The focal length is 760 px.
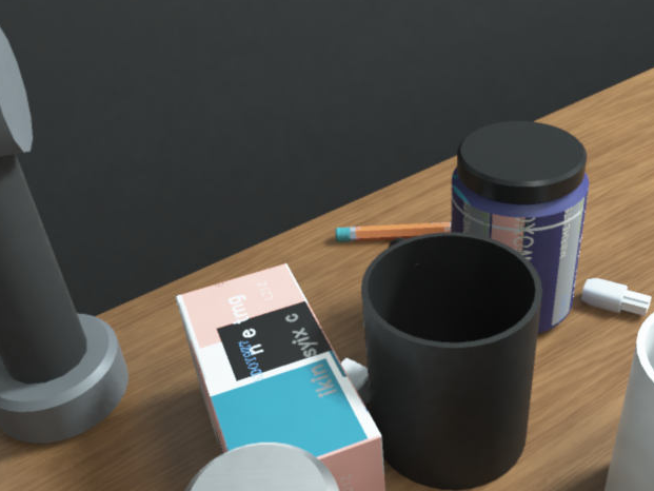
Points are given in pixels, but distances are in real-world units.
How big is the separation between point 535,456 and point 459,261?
110 mm

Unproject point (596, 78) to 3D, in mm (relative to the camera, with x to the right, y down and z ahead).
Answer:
(414, -257, 1180)

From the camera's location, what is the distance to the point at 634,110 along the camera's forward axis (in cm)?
69.0

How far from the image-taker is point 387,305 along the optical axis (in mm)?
406

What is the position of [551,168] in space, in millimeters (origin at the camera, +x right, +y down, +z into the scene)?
(122, -42, 415)

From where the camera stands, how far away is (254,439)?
334 mm

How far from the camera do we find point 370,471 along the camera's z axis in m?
0.342

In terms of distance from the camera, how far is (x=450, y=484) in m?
0.389

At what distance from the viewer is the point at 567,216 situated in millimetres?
421

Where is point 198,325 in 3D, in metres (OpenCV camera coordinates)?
(-0.067, 0.041, 0.398)

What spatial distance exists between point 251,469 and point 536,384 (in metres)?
0.243

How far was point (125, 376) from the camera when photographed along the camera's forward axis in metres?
0.465

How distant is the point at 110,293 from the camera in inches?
34.24

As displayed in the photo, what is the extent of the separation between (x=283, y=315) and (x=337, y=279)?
0.141 meters

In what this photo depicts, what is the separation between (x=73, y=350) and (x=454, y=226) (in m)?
0.233

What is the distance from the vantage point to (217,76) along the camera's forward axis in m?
0.816
